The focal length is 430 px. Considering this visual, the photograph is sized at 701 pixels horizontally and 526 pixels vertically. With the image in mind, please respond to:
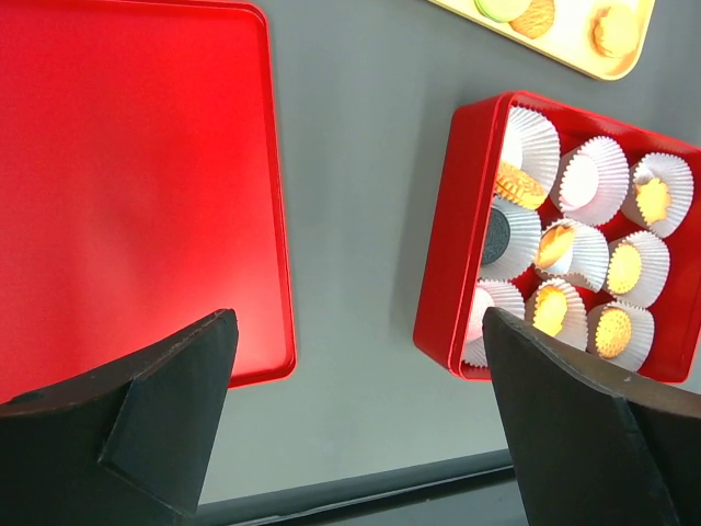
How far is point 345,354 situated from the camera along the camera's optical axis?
0.331 meters

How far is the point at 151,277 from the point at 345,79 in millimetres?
187

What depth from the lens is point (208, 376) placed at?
0.399 feet

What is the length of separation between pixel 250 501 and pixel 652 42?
1.716 feet

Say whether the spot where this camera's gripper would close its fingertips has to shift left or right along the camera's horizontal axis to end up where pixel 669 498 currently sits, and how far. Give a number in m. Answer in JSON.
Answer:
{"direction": "right", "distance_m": 0.045}

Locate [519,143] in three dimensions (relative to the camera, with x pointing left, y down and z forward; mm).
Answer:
(-129, -95, 336)

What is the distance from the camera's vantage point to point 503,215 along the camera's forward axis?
340mm

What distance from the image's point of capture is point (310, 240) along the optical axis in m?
0.308

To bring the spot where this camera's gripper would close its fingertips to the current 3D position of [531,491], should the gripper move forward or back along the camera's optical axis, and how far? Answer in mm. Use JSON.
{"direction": "back", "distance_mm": 42}

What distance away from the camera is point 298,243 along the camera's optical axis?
305 millimetres

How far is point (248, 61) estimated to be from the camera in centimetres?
27.5

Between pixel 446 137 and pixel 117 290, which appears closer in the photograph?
pixel 117 290

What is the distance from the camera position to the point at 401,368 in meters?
0.350

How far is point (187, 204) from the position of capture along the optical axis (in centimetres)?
27.6

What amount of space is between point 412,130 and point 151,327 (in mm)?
230

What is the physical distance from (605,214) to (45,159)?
41.0 cm

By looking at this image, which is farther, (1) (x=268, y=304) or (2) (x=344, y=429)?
(2) (x=344, y=429)

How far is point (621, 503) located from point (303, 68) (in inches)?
11.32

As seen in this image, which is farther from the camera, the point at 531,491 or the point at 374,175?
the point at 374,175

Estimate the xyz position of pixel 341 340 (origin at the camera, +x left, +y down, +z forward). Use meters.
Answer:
(0.011, 0.059, 0.328)

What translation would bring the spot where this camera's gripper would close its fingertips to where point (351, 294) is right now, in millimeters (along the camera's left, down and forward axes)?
(5, 4, 176)

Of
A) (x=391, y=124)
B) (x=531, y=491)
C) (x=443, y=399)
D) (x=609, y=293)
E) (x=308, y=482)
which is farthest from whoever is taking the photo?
(x=609, y=293)

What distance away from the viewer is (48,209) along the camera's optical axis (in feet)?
0.823

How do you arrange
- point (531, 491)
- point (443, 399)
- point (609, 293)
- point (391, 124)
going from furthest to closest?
point (609, 293)
point (443, 399)
point (391, 124)
point (531, 491)

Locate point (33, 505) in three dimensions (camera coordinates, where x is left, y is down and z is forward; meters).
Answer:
(0.047, 0.035, 0.062)

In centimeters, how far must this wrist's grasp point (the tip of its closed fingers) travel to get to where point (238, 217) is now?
16.8

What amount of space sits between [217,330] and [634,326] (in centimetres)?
41.9
